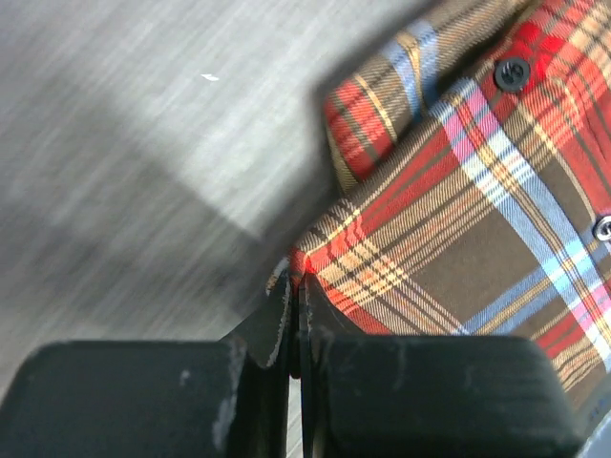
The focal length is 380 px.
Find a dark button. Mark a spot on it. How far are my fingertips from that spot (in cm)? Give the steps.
Where the fingertips would meet: at (297, 277), depth: about 14.9 cm
Dark button: at (512, 72), depth: about 13.5 cm
Ahead = object depth - fingertip depth = 13.5 - 14.9 = -1.4 cm
Right of the fingertips: about 7.8 cm
Down from the fingertips: about -7.6 cm
Distance = sqrt(ahead^2 + right^2 + down^2) = sqrt((-1.4)^2 + 7.8^2 + (-7.6)^2) = 11.0 cm
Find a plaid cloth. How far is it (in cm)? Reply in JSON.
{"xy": [463, 236], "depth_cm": 15.1}
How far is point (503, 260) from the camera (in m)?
0.159
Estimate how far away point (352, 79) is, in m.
0.130
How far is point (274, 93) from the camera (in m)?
0.126
